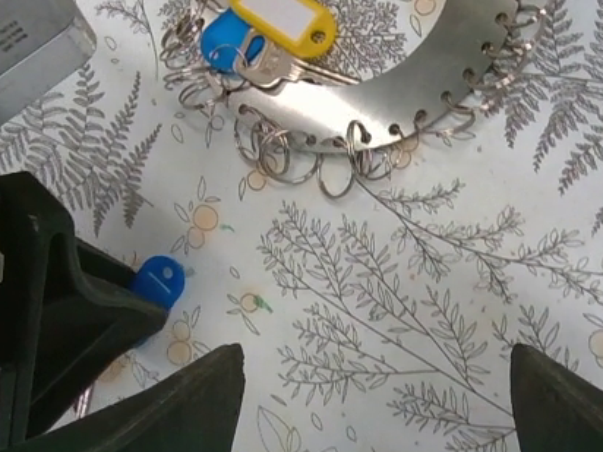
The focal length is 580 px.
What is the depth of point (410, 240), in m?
0.222
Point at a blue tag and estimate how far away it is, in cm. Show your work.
Position in the image: (160, 281)
Edge pixels: (139, 269), (182, 290)
Span in the image = sqrt((182 - 139)^2 + (290 - 269)^2) = 48 px
Physical span ≈ 2.1 cm
Depth = focal length * physical span / span in the image = 580 * 2.1 / 48 = 25.4 cm
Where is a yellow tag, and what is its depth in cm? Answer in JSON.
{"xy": [267, 0], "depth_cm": 22.9}
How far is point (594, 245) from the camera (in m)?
0.202
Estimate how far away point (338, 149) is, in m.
0.226
